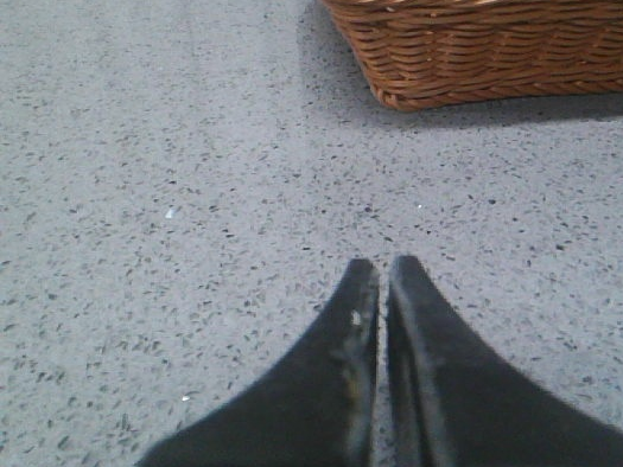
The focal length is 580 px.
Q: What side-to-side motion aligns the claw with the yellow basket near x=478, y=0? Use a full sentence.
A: Measured left/right from the fingertips, the yellow basket sits 36mm to the right.
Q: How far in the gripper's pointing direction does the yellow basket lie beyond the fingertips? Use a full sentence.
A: The fingertips would come level with the yellow basket after a forward move of 114mm.
